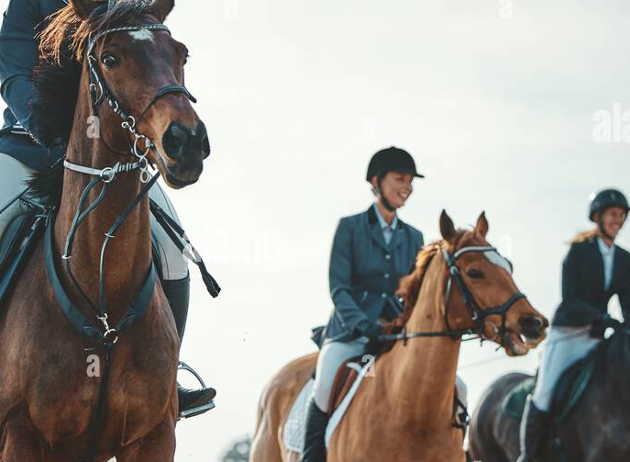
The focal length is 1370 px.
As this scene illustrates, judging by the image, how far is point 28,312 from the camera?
19.6 ft

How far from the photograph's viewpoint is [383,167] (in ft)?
35.7

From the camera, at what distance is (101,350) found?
5737mm

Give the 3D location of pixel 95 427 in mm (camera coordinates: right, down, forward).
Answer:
(-927, 830, 5748)

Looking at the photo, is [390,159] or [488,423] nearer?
[390,159]

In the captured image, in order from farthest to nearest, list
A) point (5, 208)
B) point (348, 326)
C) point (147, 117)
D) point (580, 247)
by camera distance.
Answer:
point (580, 247) > point (348, 326) > point (5, 208) > point (147, 117)

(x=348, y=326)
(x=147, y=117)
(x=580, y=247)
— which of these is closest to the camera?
(x=147, y=117)

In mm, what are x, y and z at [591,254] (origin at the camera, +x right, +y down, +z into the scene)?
(2690, 236, 13564)

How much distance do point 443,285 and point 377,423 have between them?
3.54 ft

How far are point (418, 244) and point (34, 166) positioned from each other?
490 centimetres

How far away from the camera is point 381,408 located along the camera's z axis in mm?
9736

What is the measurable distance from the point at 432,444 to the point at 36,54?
4.25 metres

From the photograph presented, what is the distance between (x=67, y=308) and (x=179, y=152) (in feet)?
3.71

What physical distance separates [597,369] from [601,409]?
1.49 feet

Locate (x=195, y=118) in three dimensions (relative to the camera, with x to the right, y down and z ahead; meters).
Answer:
(-0.45, -0.42, 5.14)

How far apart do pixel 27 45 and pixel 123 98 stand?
1.32 m

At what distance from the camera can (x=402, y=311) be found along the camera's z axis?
33.6 feet

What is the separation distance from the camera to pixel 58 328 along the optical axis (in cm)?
583

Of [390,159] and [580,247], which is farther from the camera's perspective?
[580,247]

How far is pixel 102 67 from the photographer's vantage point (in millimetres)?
5652

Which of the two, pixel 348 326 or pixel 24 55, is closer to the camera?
pixel 24 55

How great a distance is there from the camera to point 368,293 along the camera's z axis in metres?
10.9

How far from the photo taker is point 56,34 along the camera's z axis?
19.9 feet
